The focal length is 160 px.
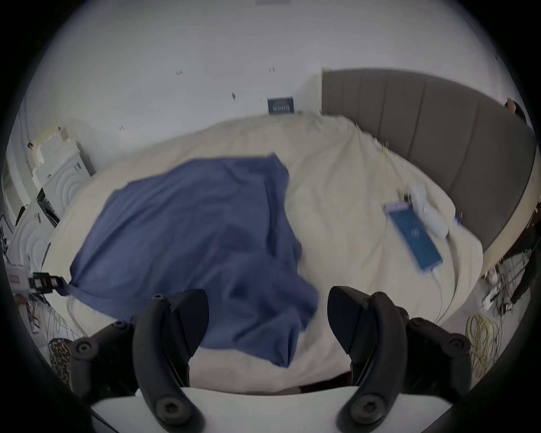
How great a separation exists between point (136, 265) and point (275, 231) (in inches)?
10.60

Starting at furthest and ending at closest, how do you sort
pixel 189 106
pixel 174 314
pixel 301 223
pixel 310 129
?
pixel 189 106 > pixel 310 129 > pixel 301 223 > pixel 174 314

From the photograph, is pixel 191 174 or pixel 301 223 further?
pixel 191 174

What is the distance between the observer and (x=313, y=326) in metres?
0.155

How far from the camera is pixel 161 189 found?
0.376 metres

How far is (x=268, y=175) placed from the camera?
1.099 feet

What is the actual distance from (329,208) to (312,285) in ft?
0.458

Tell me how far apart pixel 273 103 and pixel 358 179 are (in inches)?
36.83

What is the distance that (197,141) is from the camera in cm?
65.2

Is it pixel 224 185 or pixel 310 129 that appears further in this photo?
pixel 310 129

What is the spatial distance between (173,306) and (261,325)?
0.423 ft

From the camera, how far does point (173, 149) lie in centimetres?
65.4

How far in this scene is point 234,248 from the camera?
9.09 inches

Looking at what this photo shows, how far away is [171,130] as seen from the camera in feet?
3.052

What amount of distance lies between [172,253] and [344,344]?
27.0 centimetres

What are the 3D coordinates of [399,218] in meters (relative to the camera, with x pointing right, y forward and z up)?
(0.237, 0.232, -0.003)

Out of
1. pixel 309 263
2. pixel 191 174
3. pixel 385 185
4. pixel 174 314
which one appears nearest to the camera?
pixel 174 314

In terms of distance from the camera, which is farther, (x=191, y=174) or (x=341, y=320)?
(x=191, y=174)

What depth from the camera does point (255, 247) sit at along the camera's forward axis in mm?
230

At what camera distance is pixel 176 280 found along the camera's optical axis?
201 millimetres

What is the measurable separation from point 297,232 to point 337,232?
0.206ft

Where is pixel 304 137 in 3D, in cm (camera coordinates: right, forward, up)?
(11.4, 49.9, 27.1)

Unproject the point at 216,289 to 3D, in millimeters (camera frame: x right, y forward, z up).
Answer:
(-72, 193, -97)
